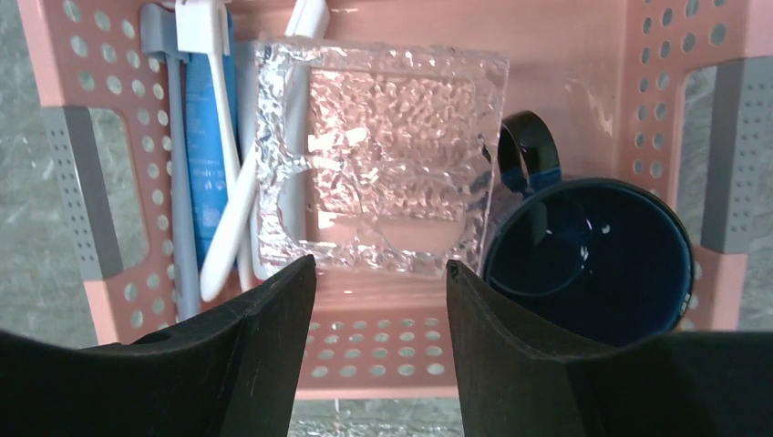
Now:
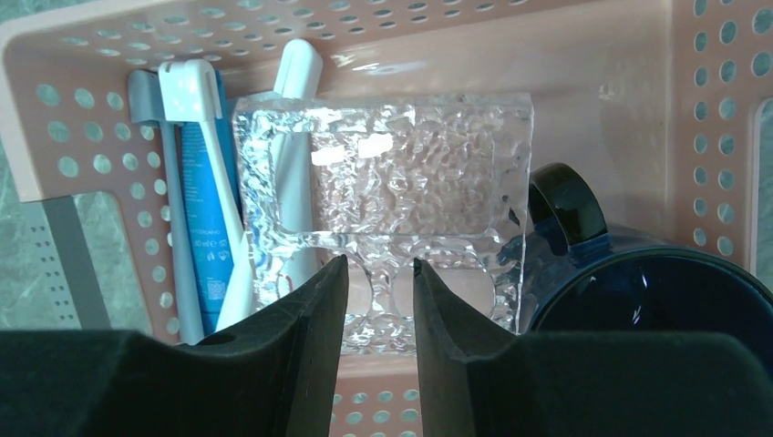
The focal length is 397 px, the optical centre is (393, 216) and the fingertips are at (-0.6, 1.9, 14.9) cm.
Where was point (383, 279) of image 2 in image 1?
[372, 202]
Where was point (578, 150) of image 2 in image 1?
[545, 113]
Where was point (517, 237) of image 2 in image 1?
[487, 171]
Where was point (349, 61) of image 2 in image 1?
[354, 14]
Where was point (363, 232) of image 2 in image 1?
[358, 158]
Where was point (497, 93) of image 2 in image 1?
[481, 50]
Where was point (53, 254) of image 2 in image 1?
[70, 158]
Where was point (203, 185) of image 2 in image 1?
[205, 118]
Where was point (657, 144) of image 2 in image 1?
[609, 115]
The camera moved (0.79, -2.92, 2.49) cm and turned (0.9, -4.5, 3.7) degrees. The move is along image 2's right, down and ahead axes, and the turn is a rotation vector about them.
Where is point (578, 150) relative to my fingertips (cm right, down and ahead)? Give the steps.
Match in image 1: (545, 113)
Lens distortion: small
With the camera's turn undone = (545, 113) rotated by (-0.9, 4.5, -3.7) degrees = (574, 105)
Disparity in y = 105 - 150 = -45 px
Pixels from centre = 105 - 216 = -111 px
Depth = (focal length · move down - pixels from centre · move ahead) / disparity = (397 · (-2.92) - (-111) · 2.49) / (-45) = (-1159.24 - (-276.39)) / (-45) = -882.85 / (-45) = 19.6 cm
Right of the camera = (x - centre x) · depth / focal length = (578 - 393) · 19.6 / 397 = 9.1 cm
Down from the camera = (y - centre y) · depth / focal length = (150 - 216) · 19.6 / 397 = -3.3 cm
Offset = (right, down, depth) - fingertips = (9.1, -3.3, 19.6) - (-0.6, 1.9, 14.9) = (9.7, -5.2, 4.7) cm
Between the fingers? no
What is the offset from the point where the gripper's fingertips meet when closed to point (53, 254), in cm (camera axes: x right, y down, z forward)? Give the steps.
Match in image 1: (70, 158)
Lens distortion: small
With the camera's turn undone = (70, 158) rotated by (-0.9, 4.5, -3.7) degrees = (117, 186)
Disparity in y = 186 - 254 = -68 px
Pixels from centre = 186 - 216 = -30 px
Depth = (focal length · move down - pixels from centre · move ahead) / disparity = (397 · (-2.92) - (-30) · 2.49) / (-68) = (-1159.24 - (-74.7)) / (-68) = -1084.54 / (-68) = 15.9 cm
Right of the camera ≈ -13.8 cm
Down from the camera ≈ 1.5 cm
Offset = (right, down, depth) - fingertips = (-13.8, 1.5, 15.9) - (-0.6, 1.9, 14.9) = (-13.2, -0.4, 1.0) cm
Between the fingers? no
